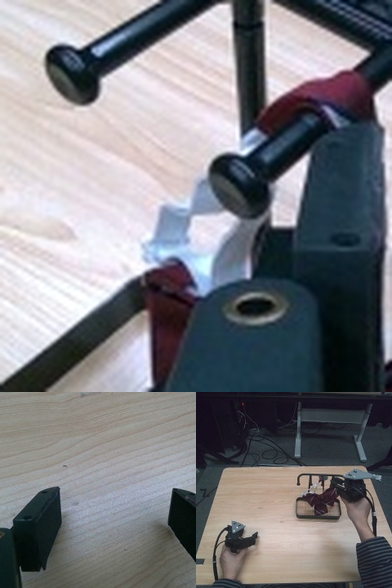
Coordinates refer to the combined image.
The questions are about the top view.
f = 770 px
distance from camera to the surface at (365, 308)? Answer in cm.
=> 7.5cm
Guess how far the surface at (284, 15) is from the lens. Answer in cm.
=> 48.7cm
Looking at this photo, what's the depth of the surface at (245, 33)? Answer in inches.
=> 7.5in
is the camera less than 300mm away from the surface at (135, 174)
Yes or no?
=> no
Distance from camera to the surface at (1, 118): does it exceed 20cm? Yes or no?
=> yes
